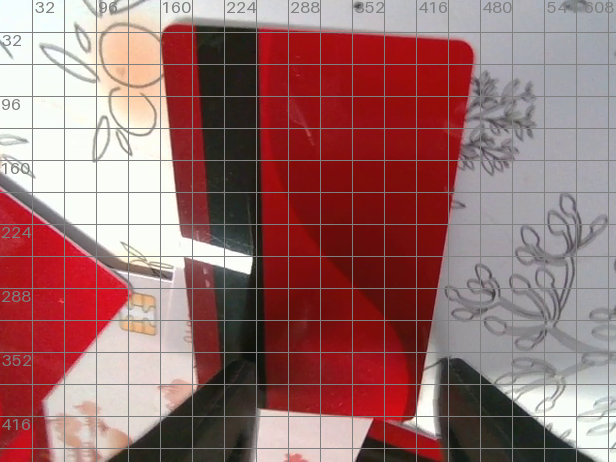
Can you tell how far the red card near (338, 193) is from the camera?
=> The depth of the red card near (338, 193) is 81 millimetres.
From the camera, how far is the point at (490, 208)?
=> The range from the camera to the point at (490, 208) is 77 millimetres.
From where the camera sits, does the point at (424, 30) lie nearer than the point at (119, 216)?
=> yes
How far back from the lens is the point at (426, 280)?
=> The point at (426, 280) appears at a camera distance of 85 millimetres.
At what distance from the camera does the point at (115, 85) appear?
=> Relative to the camera, the point at (115, 85) sits at a depth of 81 millimetres.
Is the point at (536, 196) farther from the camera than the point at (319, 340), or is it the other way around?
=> Out of the point at (536, 196) and the point at (319, 340), the one further from the camera is the point at (319, 340).
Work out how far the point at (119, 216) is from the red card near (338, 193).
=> Taking depth into account, the point at (119, 216) and the red card near (338, 193) are 48 millimetres apart.
